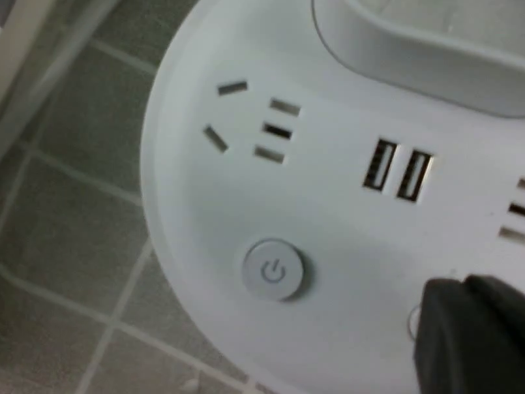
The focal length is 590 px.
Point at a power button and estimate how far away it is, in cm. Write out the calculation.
Pixel: (273, 267)
Opposite edges: (242, 269), (303, 269)
Apparent span = 303 - 242 = 61 px
True span ≈ 1.5 cm
Distance from the camera = focal length × true span / apparent span = 590 × 1.5 / 61 = 14.5 cm
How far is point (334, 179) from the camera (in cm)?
14.8
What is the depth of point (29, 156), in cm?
18.7
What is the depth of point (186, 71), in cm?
15.2
